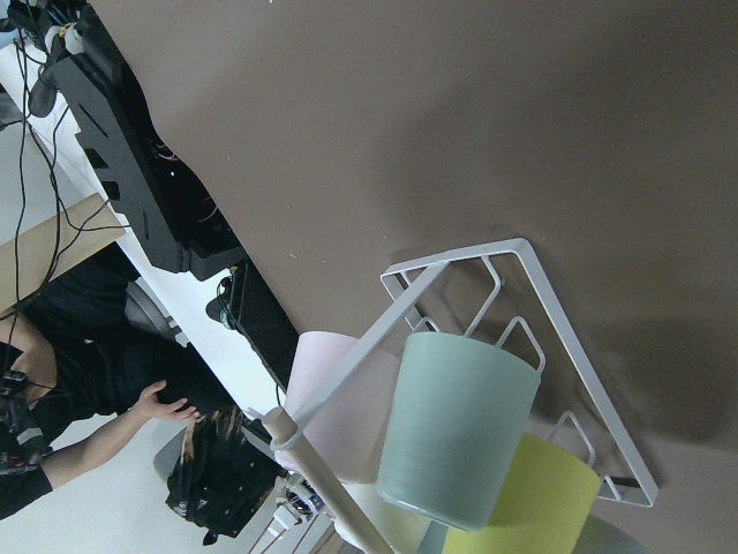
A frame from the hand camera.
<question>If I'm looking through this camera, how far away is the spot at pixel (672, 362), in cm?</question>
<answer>31 cm.</answer>
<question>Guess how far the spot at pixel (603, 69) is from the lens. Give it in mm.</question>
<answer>199 mm.</answer>
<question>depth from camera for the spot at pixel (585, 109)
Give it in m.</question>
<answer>0.22 m.</answer>
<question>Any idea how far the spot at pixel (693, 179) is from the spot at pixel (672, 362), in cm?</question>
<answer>14 cm.</answer>
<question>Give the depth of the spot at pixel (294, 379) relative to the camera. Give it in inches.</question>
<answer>13 in.</answer>
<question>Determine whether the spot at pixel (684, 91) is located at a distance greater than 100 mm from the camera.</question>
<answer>Yes.</answer>
